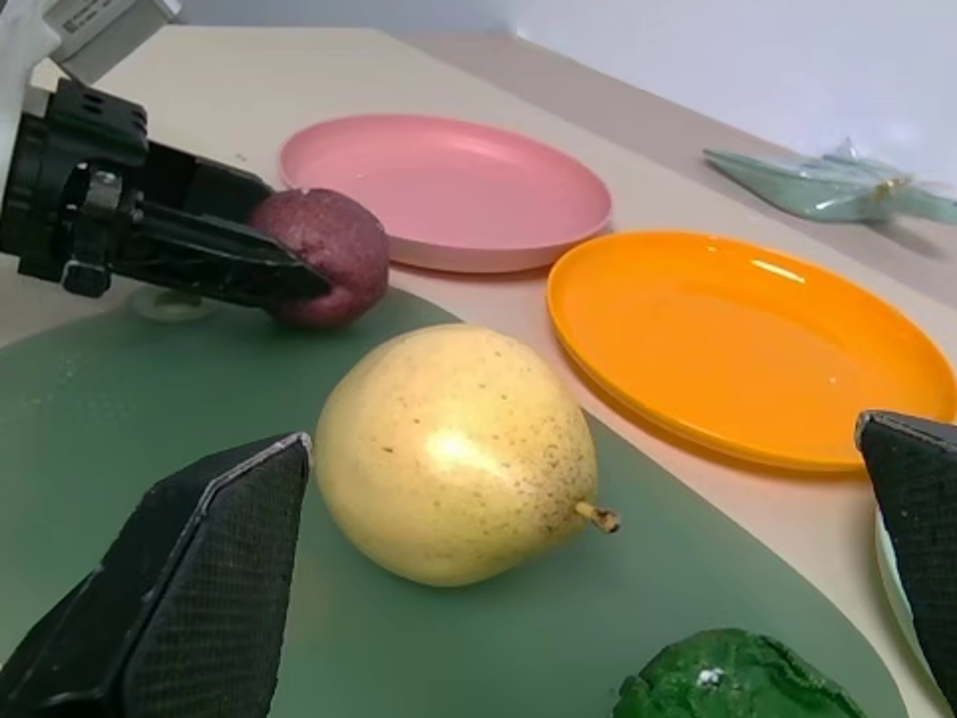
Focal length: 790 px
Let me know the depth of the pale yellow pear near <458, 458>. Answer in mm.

Approx. 191 mm

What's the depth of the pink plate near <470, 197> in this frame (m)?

Approx. 0.473 m

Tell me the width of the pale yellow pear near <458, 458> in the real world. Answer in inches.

Approx. 2.8 in

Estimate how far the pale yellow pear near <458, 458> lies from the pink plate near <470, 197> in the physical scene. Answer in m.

Approx. 0.314 m

